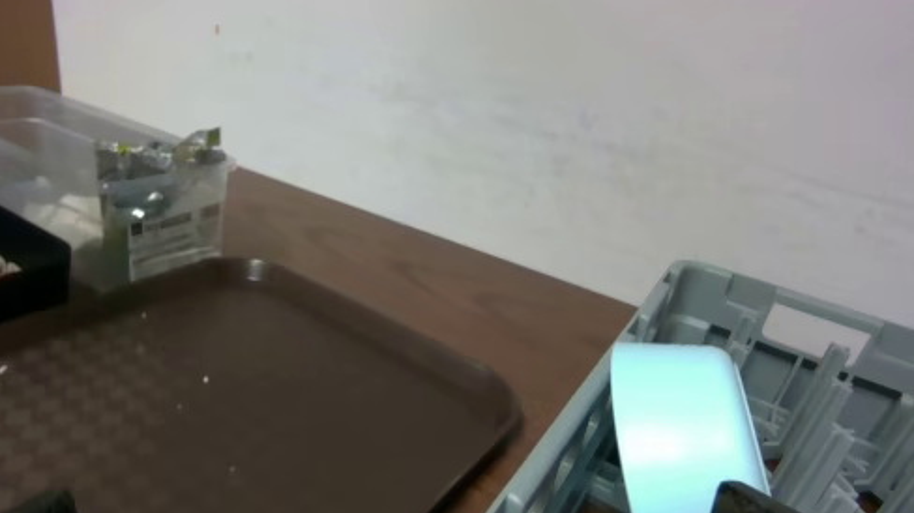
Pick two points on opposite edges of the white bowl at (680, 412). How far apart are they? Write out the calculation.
Real span ≈ 5.0 cm
Edge pixels: (625, 478), (759, 451)
Span in the image = √((759 − 625)² + (478 − 451)²) = 137 px
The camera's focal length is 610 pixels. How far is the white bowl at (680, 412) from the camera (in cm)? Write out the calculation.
Distance = focal length × real span / span in the image = 610 × 5.0 / 137 = 22.3 cm
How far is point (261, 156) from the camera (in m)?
0.797
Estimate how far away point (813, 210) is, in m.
0.503
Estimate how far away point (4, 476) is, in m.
0.308
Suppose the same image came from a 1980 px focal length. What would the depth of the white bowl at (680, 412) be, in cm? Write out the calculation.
Distance = focal length × real span / span in the image = 1980 × 5.0 / 137 = 72.3 cm
